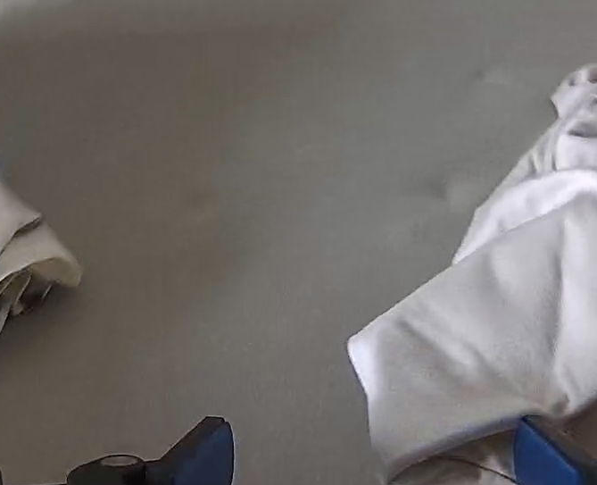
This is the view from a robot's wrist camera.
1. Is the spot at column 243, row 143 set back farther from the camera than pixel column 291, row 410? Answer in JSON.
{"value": true}
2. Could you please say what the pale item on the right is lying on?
On a plain grey surface
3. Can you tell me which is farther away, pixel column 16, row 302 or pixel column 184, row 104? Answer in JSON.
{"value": "pixel column 184, row 104"}
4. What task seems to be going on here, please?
It looks as though fabric is being handled, perhaps to pick it up or fold it.
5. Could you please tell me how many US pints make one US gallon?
Eight pints
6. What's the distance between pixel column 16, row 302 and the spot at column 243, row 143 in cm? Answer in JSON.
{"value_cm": 13.5}
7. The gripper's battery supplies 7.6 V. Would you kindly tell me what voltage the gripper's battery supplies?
The gripper's battery supplies 7.6 V.
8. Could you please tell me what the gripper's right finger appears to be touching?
A white cloth
